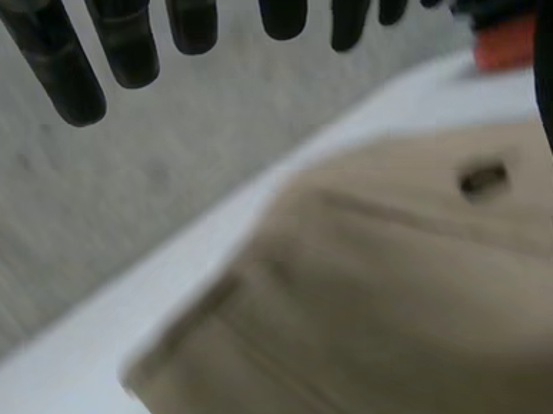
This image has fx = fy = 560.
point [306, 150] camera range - 715 mm
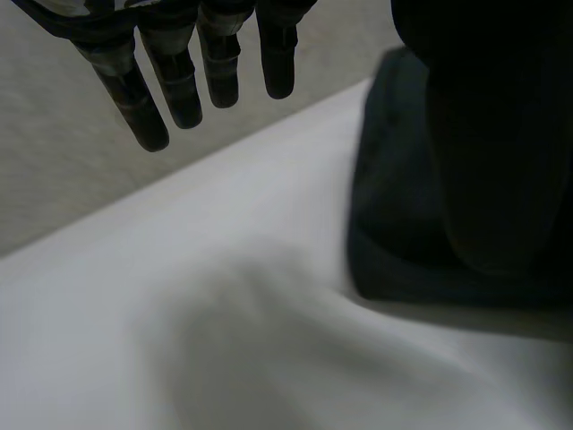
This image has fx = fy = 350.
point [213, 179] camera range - 472 mm
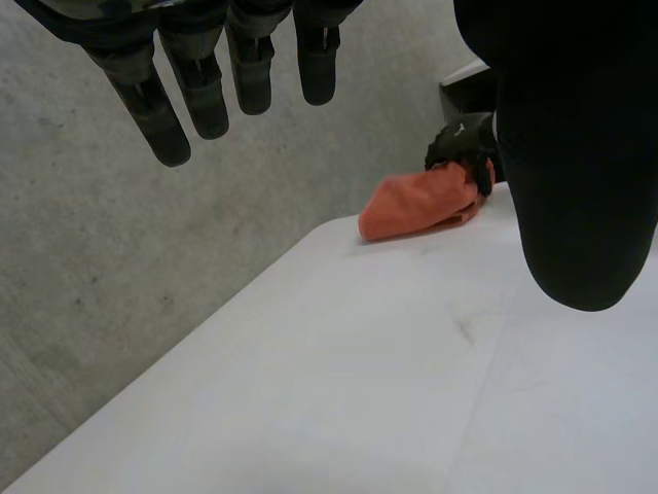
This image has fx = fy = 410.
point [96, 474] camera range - 449 mm
